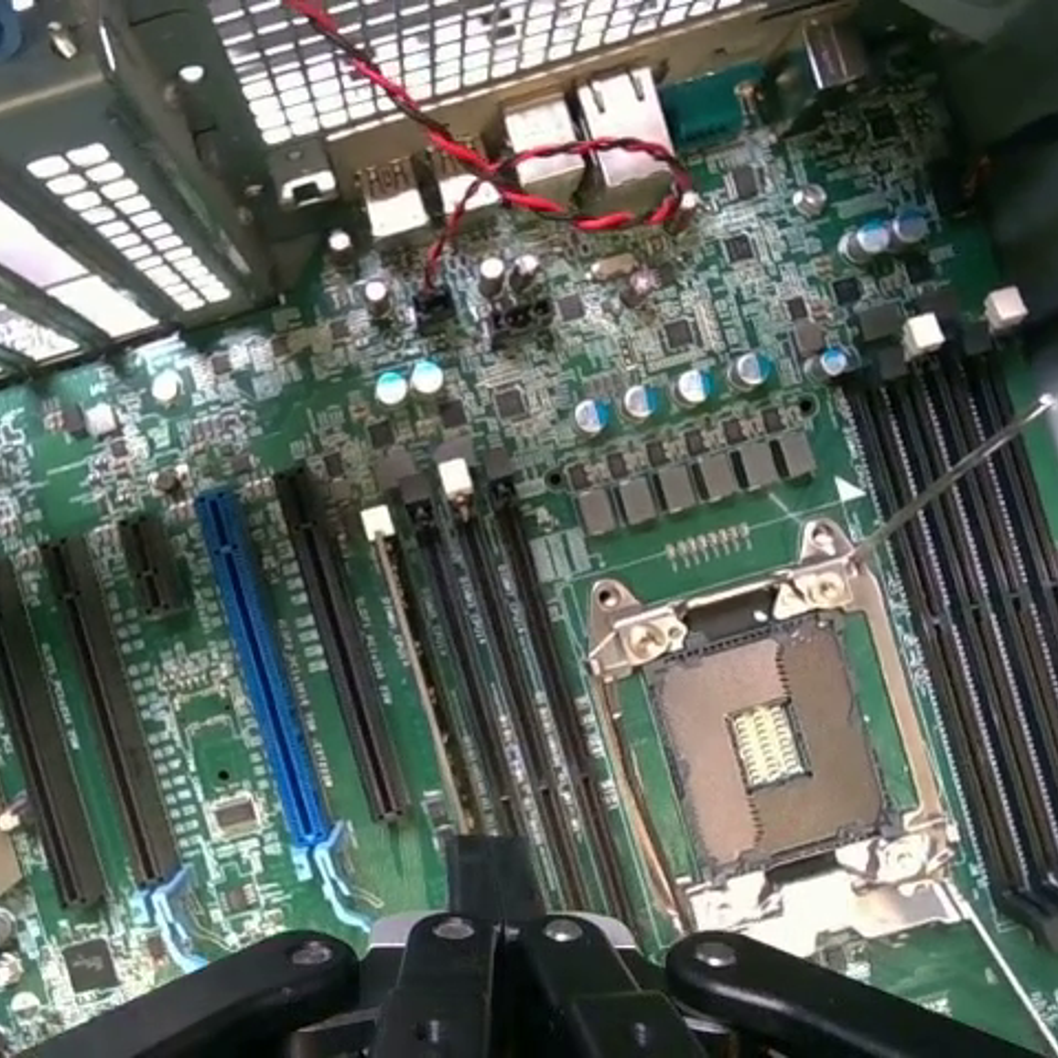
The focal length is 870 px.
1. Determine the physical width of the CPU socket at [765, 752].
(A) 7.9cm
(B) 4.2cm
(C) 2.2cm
(A) 7.9cm
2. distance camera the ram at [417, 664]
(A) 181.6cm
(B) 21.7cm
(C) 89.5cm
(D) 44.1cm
(B) 21.7cm
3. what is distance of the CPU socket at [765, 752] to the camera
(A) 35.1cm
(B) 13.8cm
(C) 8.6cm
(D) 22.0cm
(D) 22.0cm
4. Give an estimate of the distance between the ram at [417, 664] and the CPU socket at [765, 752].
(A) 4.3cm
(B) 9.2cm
(B) 9.2cm
